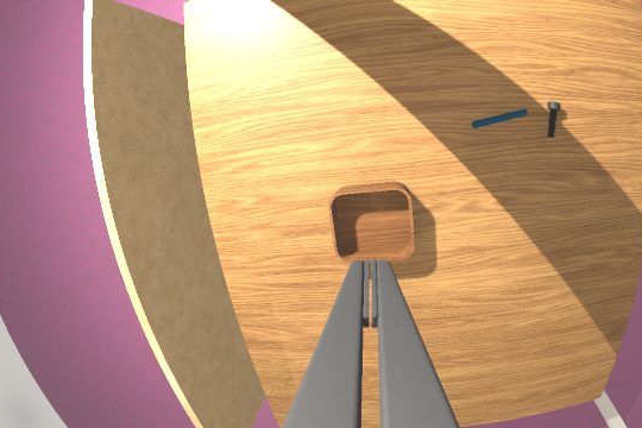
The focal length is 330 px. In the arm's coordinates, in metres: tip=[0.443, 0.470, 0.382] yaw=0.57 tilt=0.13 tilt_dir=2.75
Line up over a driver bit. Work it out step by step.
Driver bit: pixel (499, 118)
Spot straight below the gripper: (386, 167)
Gap right in the image: about 0.149 m
Gap up in the image: about 0.070 m
Image right, in the arm's axes = (cos(yaw), sin(yaw)) = (cos(0.57), sin(0.57)) = (0.842, 0.540)
Image up, in the arm's axes = (-sin(yaw), cos(yaw)) = (-0.540, 0.842)
Move = gap right * image right + gap up * image up = 0.149 * (0.842, 0.540) + 0.070 * (-0.540, 0.842) = (0.088, 0.139) m
Goal = tip + move = (0.443, 0.470) + (0.088, 0.139) = (0.531, 0.609) m
Distance to move = sqrt(0.088^2 + 0.139^2) = 0.165 m
Lined up before moving (within 0.02 m)? 0.165 >= 0.02, so no
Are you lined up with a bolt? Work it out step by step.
Bolt: pixel (552, 117)
Spot straight below the gripper: (386, 167)
Gap right in the image: about 0.224 m
Gap up in the image: about 0.077 m
Image right, in the arm's axes = (cos(yaw), sin(yaw)) = (cos(0.57), sin(0.57)) = (0.842, 0.540)
Image up, in the arm's axes = (-sin(yaw), cos(yaw)) = (-0.540, 0.842)
Move = gap right * image right + gap up * image up = 0.224 * (0.842, 0.540) + 0.077 * (-0.540, 0.842) = (0.147, 0.186) m
Goal = tip + move = (0.443, 0.470) + (0.147, 0.186) = (0.590, 0.656) m
Distance to move = sqrt(0.147^2 + 0.186^2) = 0.237 m
Lined up (within 0.02 m)? 0.237 >= 0.02, so no
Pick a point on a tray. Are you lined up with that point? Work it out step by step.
Tray: pixel (372, 222)
Spot straight below the gripper: (386, 167)
Gap right in the image: about -0.018 m
Gap up in the image: about -0.076 m
Image right, in the arm's axes = (cos(yaw), sin(yaw)) = (cos(0.57), sin(0.57)) = (0.842, 0.540)
Image up, in the arm's axes = (-sin(yaw), cos(yaw)) = (-0.540, 0.842)
Move = gap right * image right + gap up * image up = -0.018 * (0.842, 0.540) + (-0.076) * (-0.540, 0.842) = (0.026, -0.074) m
Goal = tip + move = (0.443, 0.470) + (0.026, -0.074) = (0.469, 0.396) m
Distance to move = sqrt(0.026^2 + (-0.074)^2) = 0.078 m
Lined up (within 0.02 m)? 0.078 >= 0.02, so no
